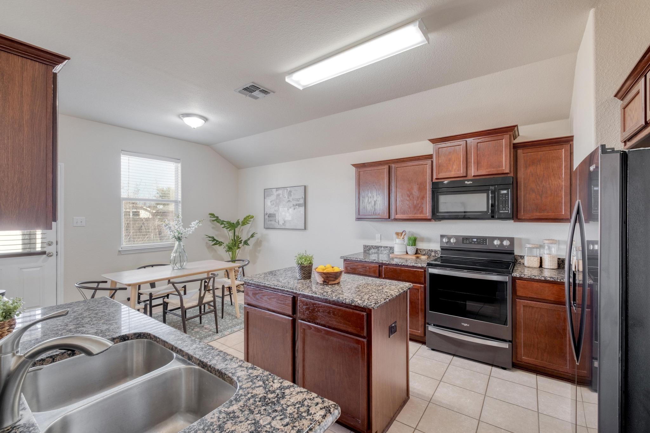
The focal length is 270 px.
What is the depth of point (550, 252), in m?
2.69
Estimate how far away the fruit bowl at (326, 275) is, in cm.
217.8
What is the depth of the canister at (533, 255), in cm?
283.4
